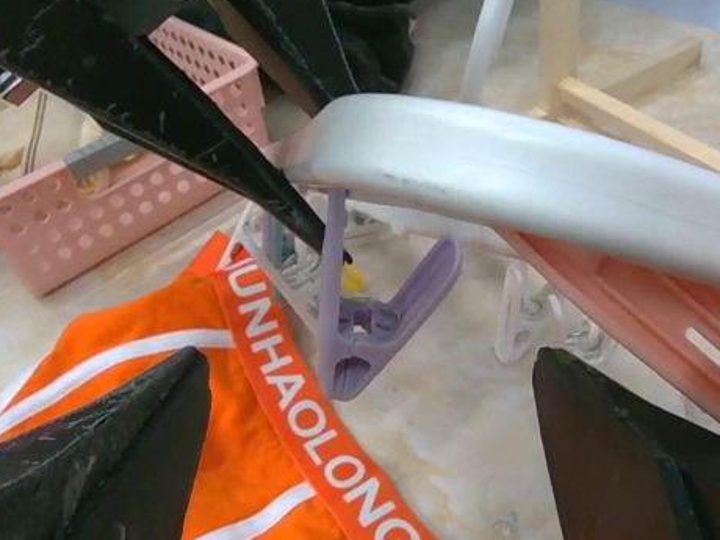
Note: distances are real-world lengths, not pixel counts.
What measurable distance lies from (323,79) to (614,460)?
0.319ft

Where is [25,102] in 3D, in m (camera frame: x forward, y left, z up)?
(0.548, 0.265, 0.133)

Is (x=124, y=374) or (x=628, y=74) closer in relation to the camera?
(x=124, y=374)

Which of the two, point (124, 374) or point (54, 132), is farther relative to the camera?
point (54, 132)

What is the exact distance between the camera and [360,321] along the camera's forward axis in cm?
17.6

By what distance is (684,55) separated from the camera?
0.50 meters

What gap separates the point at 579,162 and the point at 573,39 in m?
0.39

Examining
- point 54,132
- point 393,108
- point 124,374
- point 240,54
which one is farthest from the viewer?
point 54,132

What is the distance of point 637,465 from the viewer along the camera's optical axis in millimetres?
89

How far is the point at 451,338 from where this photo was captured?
0.36 metres

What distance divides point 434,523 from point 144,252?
0.28m

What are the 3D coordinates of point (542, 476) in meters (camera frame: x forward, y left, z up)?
(0.296, -0.081, -0.091)

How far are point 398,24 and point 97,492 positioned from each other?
49.3cm

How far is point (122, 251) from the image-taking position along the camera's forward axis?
468 mm

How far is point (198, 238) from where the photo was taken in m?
0.46

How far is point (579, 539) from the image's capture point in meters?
0.12

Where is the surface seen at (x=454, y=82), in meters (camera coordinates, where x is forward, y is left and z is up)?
(0.559, -0.079, 0.156)

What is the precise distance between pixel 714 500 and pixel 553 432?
63mm

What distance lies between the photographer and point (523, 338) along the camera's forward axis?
0.35 metres

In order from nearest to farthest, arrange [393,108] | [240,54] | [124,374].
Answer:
[393,108]
[124,374]
[240,54]

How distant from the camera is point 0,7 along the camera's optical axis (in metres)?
0.10

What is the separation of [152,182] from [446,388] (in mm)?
243

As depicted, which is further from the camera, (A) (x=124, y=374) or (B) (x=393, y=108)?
(A) (x=124, y=374)
